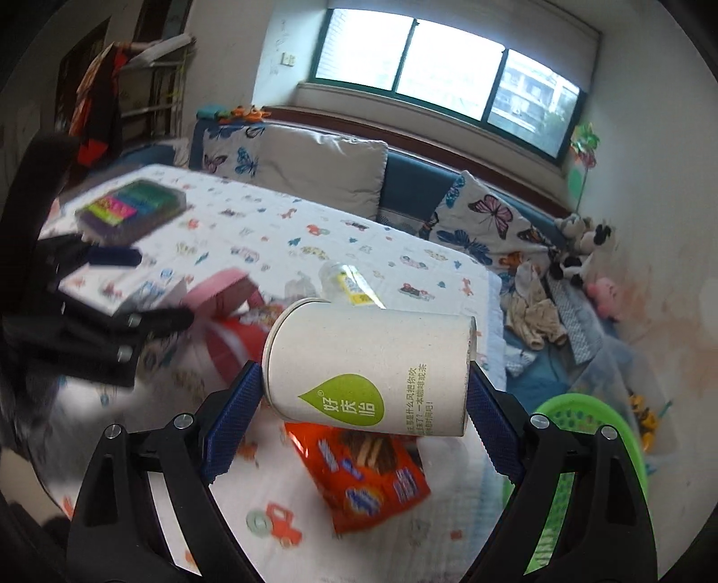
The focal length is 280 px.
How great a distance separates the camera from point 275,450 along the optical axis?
0.201 m

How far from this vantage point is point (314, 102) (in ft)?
5.489

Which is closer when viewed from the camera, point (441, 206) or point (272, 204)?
point (272, 204)

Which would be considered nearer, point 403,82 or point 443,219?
point 443,219

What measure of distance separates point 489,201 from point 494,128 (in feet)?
3.323

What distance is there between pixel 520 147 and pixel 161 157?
231.3cm

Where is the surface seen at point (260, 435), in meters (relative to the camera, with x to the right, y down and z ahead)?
(-0.089, 0.129, 0.208)

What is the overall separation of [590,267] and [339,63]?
2127mm

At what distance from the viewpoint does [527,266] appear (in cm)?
101.7

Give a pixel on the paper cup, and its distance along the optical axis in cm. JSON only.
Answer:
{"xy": [373, 363], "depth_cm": 9.9}

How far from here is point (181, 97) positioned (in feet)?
4.216

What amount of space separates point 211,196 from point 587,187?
1.721m

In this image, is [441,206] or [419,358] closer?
[419,358]

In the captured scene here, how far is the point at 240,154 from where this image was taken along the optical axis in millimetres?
1168

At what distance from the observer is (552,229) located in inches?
43.15

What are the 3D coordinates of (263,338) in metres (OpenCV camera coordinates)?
(-0.077, 0.039, 0.207)

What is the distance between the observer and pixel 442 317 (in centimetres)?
11.1

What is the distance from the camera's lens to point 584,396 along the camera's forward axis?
265 mm
